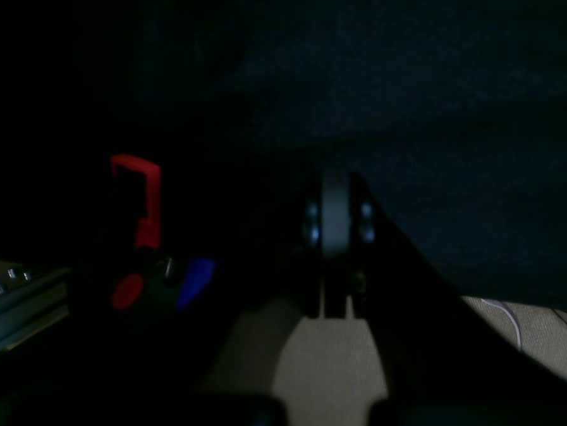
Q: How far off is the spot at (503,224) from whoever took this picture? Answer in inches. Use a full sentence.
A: The distance between the lens and the spot at (503,224) is 5.2 in.
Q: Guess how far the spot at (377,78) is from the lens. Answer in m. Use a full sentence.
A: From where the picture was taken, the spot at (377,78) is about 0.138 m away.
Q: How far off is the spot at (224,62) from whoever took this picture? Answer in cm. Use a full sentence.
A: The depth of the spot at (224,62) is 17.1 cm.
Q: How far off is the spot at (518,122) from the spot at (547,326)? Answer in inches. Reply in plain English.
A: Straight-line distance, the spot at (547,326) to the spot at (518,122): 39.4 in.
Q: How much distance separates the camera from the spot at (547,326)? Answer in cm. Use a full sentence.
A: From where the picture was taken, the spot at (547,326) is about 82.9 cm away.
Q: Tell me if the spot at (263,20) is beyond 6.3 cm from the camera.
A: Yep.
